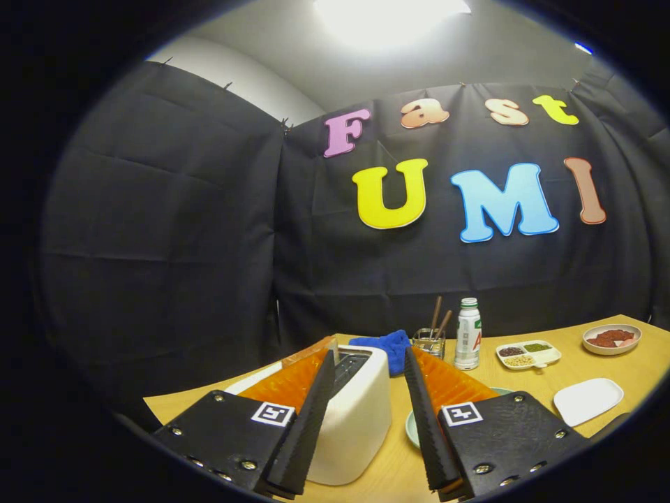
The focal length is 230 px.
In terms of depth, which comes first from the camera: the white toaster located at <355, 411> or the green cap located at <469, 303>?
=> The white toaster
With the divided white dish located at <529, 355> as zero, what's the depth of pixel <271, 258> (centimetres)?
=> About 76.3 cm
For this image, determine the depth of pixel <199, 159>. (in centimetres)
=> About 80.2 cm
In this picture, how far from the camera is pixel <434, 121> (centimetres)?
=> About 74.7 cm
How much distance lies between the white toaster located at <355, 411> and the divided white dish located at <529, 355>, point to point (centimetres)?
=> About 49.4 cm
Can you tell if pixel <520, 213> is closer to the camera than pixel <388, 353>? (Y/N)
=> N
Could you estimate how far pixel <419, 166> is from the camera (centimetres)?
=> About 76.3 cm
